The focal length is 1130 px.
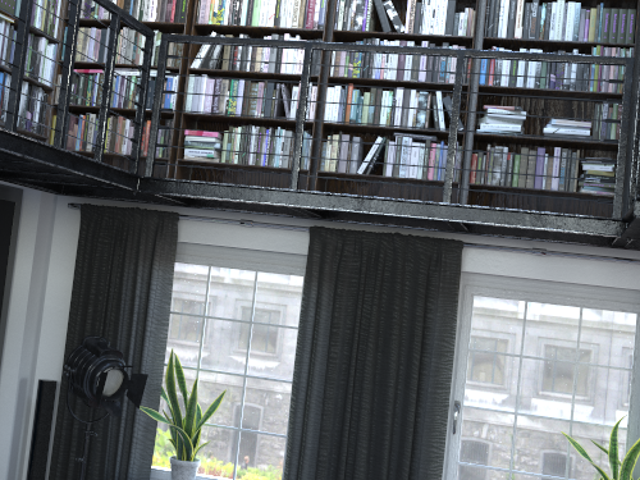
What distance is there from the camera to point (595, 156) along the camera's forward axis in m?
6.83

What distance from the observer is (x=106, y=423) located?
7232 mm

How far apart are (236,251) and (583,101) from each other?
234 centimetres

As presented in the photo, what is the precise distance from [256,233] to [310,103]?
0.91 metres

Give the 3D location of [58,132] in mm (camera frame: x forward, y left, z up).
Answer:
(5339, 1254, 514)

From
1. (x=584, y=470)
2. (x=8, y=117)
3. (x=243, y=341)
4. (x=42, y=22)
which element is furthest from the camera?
(x=243, y=341)

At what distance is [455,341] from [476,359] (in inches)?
9.7

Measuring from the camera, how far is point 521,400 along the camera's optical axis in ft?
22.9

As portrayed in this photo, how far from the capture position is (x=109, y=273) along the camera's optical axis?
7.27m

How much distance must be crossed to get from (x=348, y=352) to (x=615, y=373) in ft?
5.11

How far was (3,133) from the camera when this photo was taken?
4.78m

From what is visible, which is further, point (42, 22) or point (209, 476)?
point (209, 476)

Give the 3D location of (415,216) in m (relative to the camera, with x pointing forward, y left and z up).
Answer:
(6.06, -0.50, 0.12)

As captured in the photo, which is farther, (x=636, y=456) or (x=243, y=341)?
(x=243, y=341)

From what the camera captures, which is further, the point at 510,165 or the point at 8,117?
the point at 510,165

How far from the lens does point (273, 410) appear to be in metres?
7.27

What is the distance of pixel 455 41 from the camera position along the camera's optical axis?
6.87m

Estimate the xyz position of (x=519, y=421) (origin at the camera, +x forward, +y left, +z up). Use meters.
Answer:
(6.97, -1.18, -1.08)

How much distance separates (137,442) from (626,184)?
336 centimetres

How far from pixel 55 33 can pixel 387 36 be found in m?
2.00

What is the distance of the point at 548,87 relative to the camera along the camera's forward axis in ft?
21.9

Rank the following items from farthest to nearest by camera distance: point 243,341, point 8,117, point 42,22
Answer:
point 243,341 > point 42,22 > point 8,117

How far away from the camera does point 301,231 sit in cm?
716
